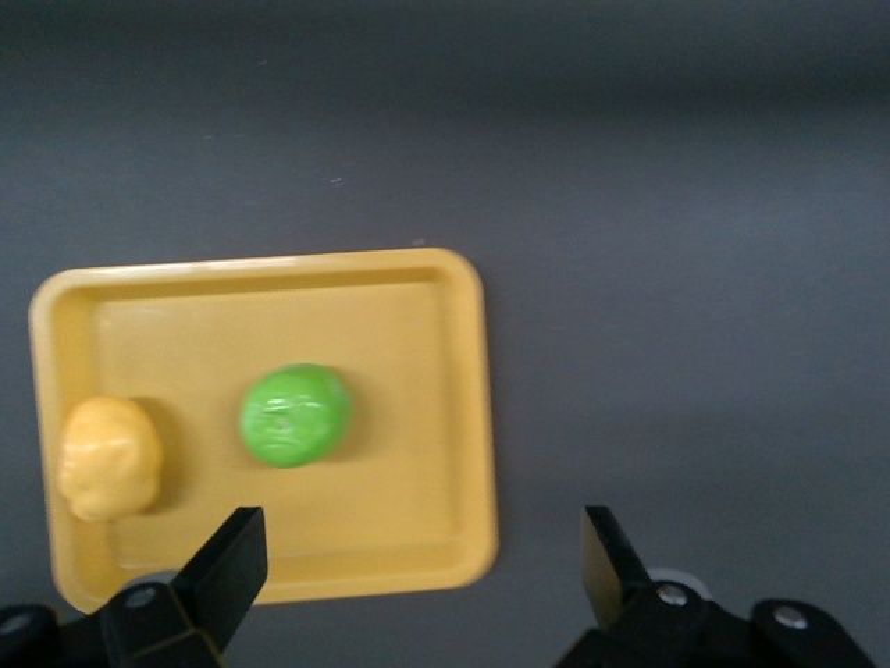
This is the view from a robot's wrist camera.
Input: I need the width of the tray. No need to be exact.
Output: 34 cm wide.
Input: Looking at this photo, what's the depth of the tray? No need to be exact.
Output: 44 cm from the camera.
